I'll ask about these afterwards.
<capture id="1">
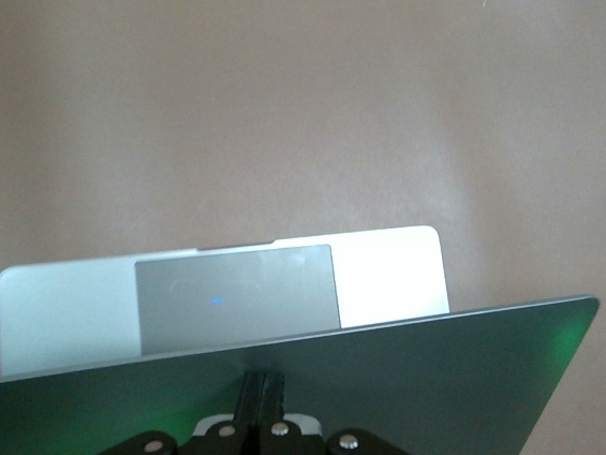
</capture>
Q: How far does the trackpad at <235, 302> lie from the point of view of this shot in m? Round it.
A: Approximately 0.28 meters.
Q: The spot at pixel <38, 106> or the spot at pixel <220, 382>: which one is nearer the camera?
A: The spot at pixel <220, 382> is closest.
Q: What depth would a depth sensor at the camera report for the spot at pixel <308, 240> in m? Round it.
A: 0.30 meters or so.
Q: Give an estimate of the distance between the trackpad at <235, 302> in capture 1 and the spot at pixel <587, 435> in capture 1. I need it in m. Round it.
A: Approximately 0.29 meters.
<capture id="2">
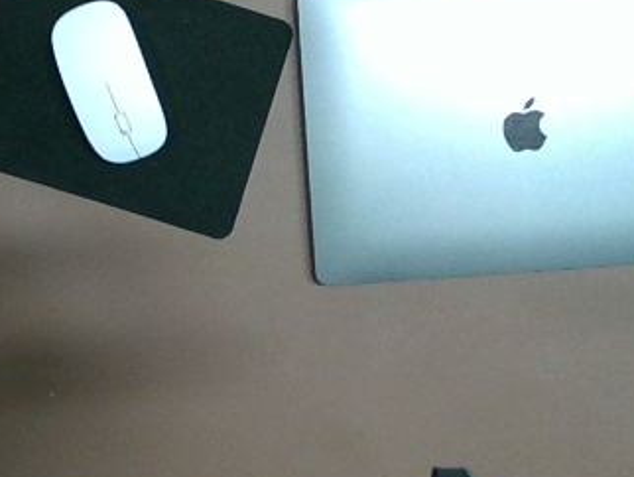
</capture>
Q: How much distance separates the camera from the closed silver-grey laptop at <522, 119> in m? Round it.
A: The depth is 0.54 meters.
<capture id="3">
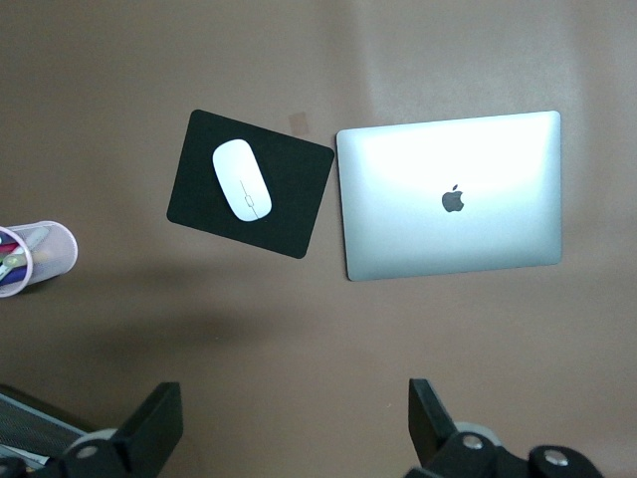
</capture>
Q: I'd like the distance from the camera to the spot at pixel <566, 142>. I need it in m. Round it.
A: 0.52 meters or so.
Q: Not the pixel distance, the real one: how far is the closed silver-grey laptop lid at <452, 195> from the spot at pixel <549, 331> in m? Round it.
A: Close to 0.25 meters.
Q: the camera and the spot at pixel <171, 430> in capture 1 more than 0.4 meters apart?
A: No
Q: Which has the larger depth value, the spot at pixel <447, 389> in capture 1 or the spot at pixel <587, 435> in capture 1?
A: The more distant is the spot at pixel <587, 435> in capture 1.
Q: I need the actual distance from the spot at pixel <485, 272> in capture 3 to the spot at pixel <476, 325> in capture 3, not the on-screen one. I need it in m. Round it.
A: Just about 0.08 meters.
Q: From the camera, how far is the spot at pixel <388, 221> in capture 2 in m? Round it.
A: Estimated at 0.55 meters.
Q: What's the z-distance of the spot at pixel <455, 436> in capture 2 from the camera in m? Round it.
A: The camera is 0.59 meters from the spot at pixel <455, 436> in capture 2.
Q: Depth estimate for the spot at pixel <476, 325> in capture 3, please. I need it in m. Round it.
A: It's about 0.56 meters away.
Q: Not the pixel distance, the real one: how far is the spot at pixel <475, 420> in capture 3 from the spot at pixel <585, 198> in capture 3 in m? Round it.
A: Estimated: 0.36 meters.
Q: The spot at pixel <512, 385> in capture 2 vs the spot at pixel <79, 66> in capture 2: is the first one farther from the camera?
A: Yes
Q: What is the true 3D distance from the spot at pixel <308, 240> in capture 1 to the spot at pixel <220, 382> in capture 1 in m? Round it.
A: It comes to 0.15 meters.
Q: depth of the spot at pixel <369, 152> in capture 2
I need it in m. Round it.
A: The depth is 0.54 meters.
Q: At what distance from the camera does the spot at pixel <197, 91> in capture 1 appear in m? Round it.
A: 0.31 meters or so.
